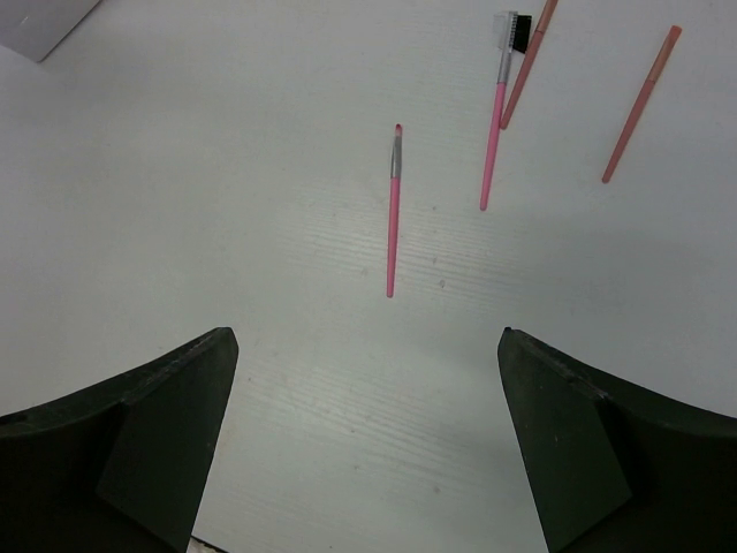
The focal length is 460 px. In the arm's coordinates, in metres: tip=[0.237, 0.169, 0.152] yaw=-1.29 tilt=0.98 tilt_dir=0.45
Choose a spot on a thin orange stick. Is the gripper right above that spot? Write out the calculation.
Thin orange stick: at (530, 63)
Going straight down, the gripper lands at: (426, 330)
Gap right in the picture ≈ 0.072 m
Gap up in the picture ≈ 0.173 m
Picture right, in the arm's axes = (cos(yaw), sin(yaw)) = (cos(-1.29), sin(-1.29)) = (0.277, -0.961)
Picture up, in the arm's axes = (-sin(yaw), cos(yaw)) = (0.961, 0.277)
Move = gap right × picture right + gap up × picture up = 0.072 × (0.277, -0.961) + 0.173 × (0.961, 0.277) = (0.186, -0.021) m
New position = tip + move = (0.237, 0.169) + (0.186, -0.021) = (0.423, 0.148) m
Distance to move = √(0.186² + (-0.021)²) = 0.187 m
Lined up (within 0.02 m)? 0.187 ≥ 0.02, so no
